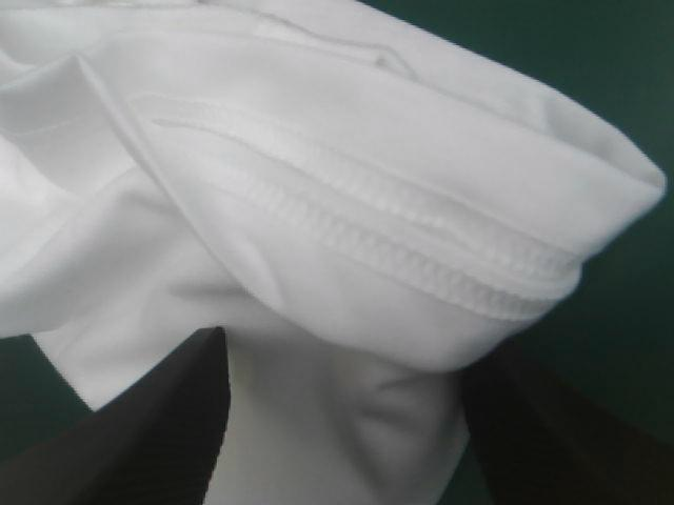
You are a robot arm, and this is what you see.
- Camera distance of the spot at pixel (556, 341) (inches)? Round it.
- 5 inches
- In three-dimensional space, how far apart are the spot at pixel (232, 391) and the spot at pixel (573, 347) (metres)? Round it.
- 0.08 metres
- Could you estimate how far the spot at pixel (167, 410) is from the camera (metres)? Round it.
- 0.09 metres
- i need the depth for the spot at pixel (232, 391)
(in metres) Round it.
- 0.13 metres
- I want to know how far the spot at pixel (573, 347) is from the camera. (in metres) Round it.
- 0.12 metres
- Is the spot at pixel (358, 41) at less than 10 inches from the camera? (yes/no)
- Yes
